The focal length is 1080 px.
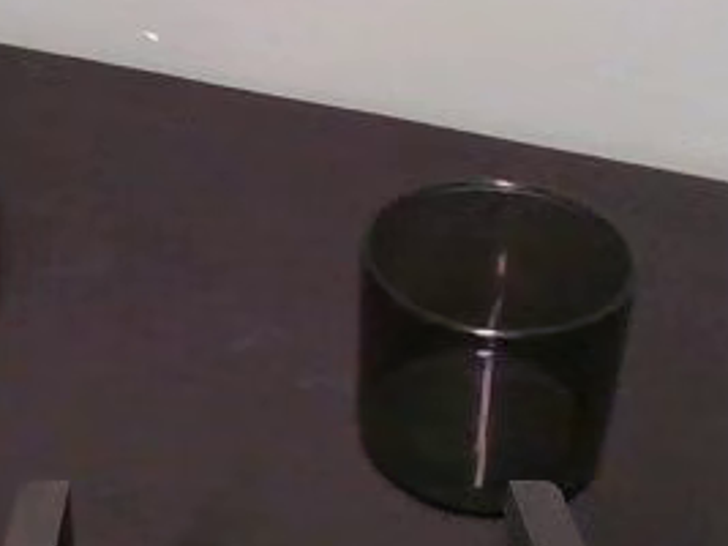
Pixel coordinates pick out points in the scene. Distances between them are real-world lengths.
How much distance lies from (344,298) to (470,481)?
0.311 feet

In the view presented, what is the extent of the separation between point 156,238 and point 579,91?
0.17m

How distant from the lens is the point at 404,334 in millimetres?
255

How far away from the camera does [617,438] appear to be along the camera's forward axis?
0.985ft

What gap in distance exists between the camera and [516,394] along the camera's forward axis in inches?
9.97

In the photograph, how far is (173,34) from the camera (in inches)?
18.82

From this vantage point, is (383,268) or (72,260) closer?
(383,268)

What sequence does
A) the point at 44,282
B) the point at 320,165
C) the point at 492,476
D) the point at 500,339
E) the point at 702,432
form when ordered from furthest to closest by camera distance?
the point at 320,165, the point at 44,282, the point at 702,432, the point at 492,476, the point at 500,339

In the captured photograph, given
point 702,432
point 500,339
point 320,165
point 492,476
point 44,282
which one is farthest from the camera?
point 320,165

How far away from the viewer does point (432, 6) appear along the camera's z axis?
1.401ft

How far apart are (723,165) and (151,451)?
0.823ft

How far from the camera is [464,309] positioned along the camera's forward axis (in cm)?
31.6

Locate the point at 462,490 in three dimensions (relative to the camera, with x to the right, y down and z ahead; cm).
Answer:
(2.3, 5.2, 26.9)

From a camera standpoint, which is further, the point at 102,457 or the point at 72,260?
the point at 72,260

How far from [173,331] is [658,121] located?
0.21m

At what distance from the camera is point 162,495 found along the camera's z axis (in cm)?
27.5

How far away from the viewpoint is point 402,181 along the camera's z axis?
0.41 m

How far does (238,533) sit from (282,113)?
8.93 inches

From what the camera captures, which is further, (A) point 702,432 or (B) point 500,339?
(A) point 702,432

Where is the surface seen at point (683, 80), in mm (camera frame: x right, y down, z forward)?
(118, -72, 408)

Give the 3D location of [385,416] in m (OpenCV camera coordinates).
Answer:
(0.005, 0.035, 0.274)

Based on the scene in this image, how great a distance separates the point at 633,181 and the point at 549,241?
0.407 feet

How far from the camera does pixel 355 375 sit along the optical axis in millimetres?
317
